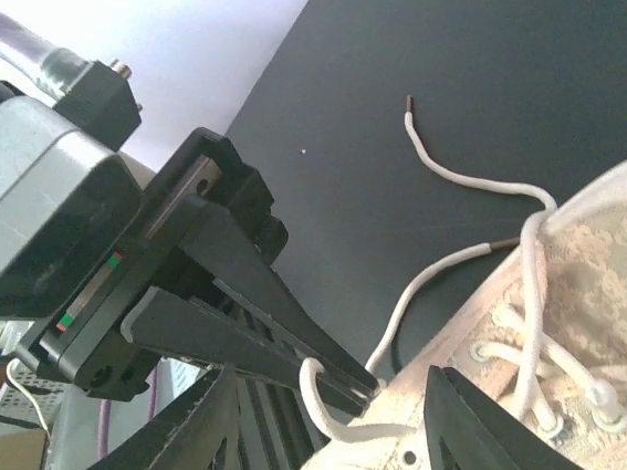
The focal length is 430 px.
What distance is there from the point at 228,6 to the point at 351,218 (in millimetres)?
474

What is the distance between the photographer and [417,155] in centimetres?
30.5

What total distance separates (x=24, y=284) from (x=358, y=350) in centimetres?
21.4

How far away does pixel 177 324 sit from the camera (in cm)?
13.4

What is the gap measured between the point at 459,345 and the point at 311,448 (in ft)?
0.524

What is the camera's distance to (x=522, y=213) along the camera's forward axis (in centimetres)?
22.3

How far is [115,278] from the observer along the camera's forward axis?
14.3 centimetres

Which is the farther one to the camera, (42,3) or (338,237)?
(42,3)

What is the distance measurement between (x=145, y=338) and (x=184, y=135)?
0.640 metres

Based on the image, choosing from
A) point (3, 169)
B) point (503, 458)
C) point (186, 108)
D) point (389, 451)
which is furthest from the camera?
point (186, 108)

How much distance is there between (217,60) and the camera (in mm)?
676

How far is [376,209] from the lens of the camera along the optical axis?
1.040 ft

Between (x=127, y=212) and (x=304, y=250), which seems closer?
(x=127, y=212)

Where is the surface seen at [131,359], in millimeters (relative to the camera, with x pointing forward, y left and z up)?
(156, 66, -45)

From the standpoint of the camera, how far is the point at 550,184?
21.8cm

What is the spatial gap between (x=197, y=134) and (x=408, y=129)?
0.647ft

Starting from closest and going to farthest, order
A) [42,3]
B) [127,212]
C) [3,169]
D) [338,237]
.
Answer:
[3,169]
[127,212]
[338,237]
[42,3]

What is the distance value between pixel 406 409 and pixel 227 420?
0.095 m

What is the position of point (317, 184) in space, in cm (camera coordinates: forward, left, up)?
(39.5, -0.4, 4.6)

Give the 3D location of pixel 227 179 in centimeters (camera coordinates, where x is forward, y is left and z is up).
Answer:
(17.2, 3.4, 2.2)

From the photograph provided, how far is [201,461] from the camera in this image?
7.2 centimetres

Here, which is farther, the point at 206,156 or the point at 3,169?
the point at 206,156

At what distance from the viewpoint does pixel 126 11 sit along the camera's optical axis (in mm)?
608
